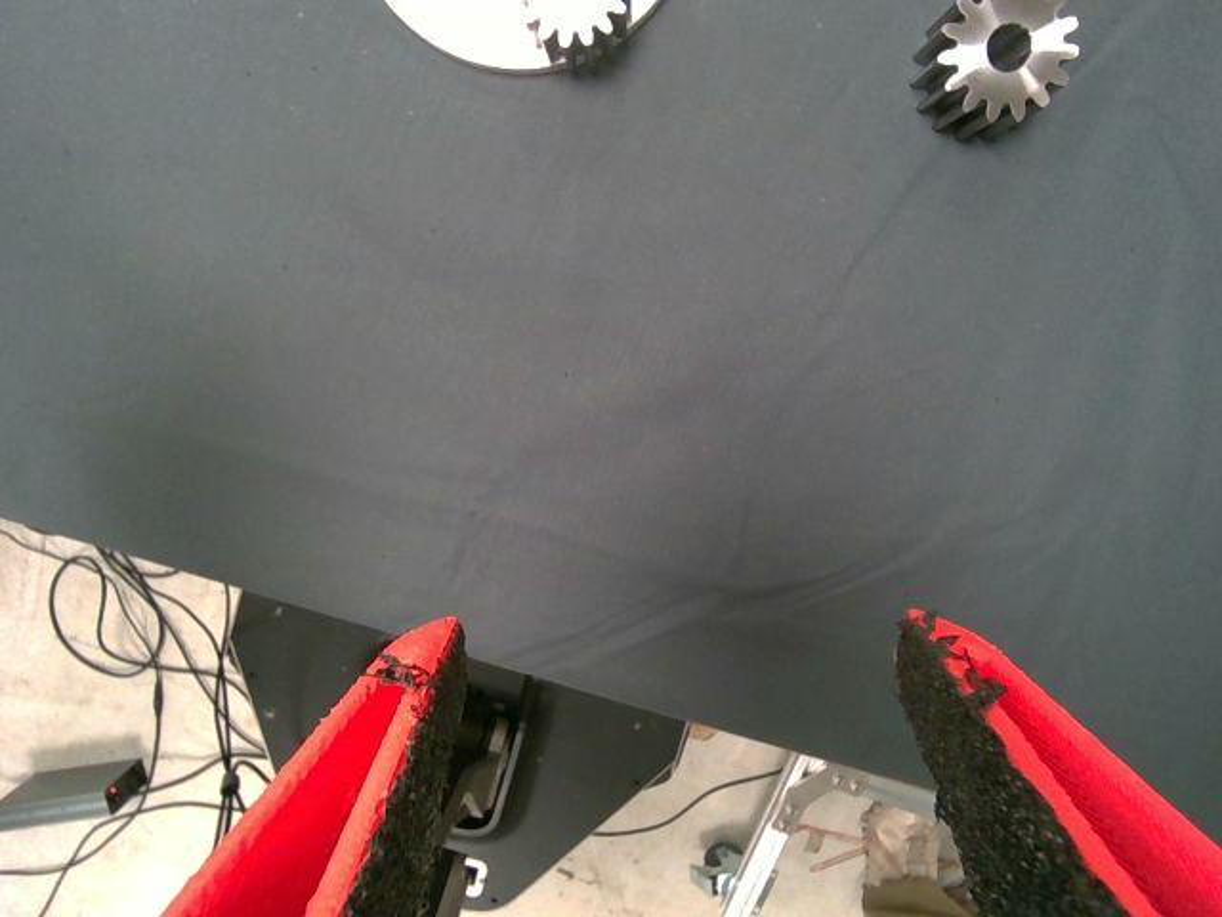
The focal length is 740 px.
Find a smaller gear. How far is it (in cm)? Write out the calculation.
Location: (995, 56)
Edge pixels: (925, 69), (1062, 69)
Size in pixels = 1062 − 925 = 137 px
True size ≈ 5.4 cm
Distance = focal length × true size / size in pixels = 740 × 5.4 / 137 = 29.2 cm
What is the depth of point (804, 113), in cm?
29.6
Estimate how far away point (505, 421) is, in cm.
32.1
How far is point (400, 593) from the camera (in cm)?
32.7
